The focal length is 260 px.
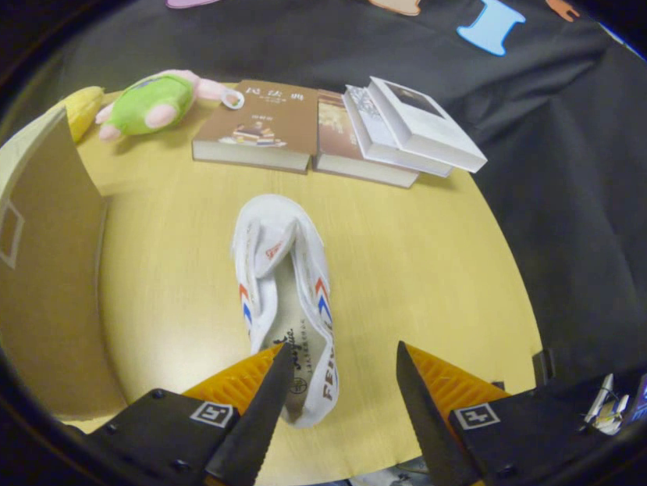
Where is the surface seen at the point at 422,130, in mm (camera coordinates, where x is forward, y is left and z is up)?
(338, -146, 202)

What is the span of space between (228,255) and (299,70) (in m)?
0.66

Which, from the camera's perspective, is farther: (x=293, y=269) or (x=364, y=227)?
(x=364, y=227)

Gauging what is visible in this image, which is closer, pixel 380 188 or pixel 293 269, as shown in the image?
pixel 293 269

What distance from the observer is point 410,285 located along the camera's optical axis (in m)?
0.32

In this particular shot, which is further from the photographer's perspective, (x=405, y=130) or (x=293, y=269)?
(x=405, y=130)

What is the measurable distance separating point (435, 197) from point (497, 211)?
0.58 m

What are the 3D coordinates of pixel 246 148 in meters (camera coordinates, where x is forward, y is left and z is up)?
(0.320, 0.109, 0.147)

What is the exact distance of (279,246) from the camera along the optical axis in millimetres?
190

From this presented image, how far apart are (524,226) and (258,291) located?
0.90 meters

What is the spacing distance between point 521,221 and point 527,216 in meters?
0.03

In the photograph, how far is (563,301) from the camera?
1.600ft

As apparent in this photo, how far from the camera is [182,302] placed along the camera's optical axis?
227 millimetres

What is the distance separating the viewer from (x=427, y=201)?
422mm

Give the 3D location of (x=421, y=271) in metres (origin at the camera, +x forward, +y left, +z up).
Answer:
(0.338, -0.137, -0.046)

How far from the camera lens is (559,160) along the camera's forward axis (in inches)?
21.01

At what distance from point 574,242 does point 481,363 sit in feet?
2.05

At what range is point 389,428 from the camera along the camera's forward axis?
0.663 feet

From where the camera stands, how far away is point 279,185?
0.35 m

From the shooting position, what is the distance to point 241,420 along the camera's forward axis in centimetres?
6.7

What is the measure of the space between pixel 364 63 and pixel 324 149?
49.0cm

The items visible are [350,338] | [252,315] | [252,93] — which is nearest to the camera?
[252,315]

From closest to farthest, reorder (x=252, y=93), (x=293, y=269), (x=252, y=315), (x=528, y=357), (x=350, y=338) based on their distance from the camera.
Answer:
(x=252, y=315) < (x=293, y=269) < (x=350, y=338) < (x=528, y=357) < (x=252, y=93)
